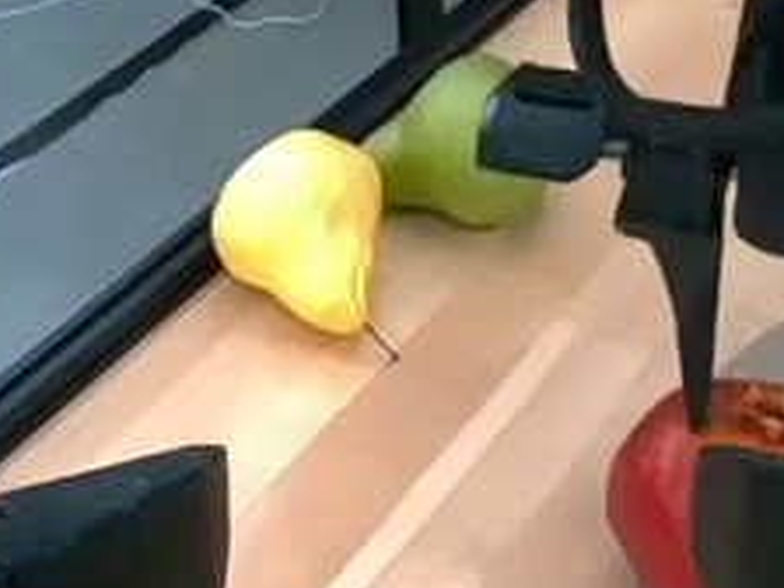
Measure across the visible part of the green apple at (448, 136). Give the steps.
Physical size ≈ 7.9 cm
Edge pixels: (431, 78), (475, 226)
Size in the image = √((475 − 431)² + (226 − 78)²) = 154 px
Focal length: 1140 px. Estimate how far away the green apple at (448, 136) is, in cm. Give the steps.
Distance = focal length × physical size / size in the image = 1140 × 7.9 / 154 = 58.5 cm
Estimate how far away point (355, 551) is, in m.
0.456
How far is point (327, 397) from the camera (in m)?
0.523
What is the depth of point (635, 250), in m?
0.600
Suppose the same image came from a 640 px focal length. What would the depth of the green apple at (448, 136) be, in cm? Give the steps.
Distance = focal length × physical size / size in the image = 640 × 7.9 / 154 = 32.8 cm
